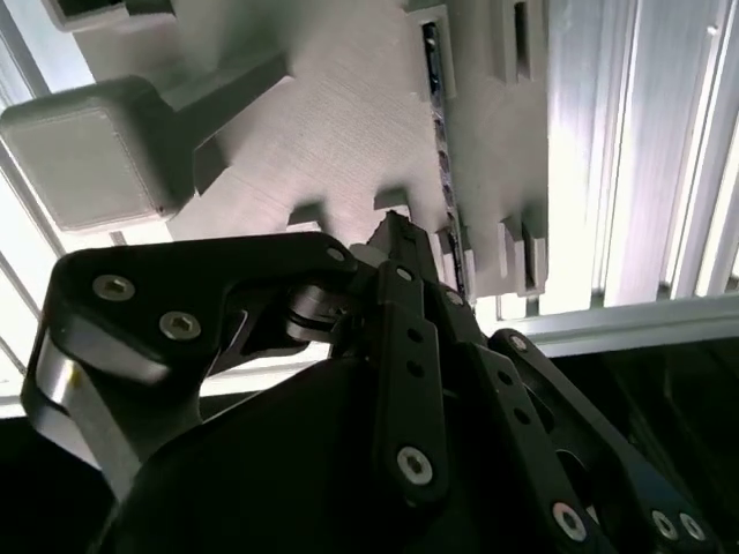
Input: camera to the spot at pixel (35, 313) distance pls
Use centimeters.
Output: Roughly 29.9cm.
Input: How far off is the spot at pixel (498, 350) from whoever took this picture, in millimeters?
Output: Its depth is about 122mm.
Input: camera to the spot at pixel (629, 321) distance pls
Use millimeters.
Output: It's about 288mm away.
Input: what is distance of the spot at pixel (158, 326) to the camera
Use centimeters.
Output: 7.4cm.
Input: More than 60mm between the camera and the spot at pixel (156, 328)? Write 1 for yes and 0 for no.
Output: 1
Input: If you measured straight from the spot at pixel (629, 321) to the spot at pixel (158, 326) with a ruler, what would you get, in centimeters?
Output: Roughly 29.4cm in a straight line.
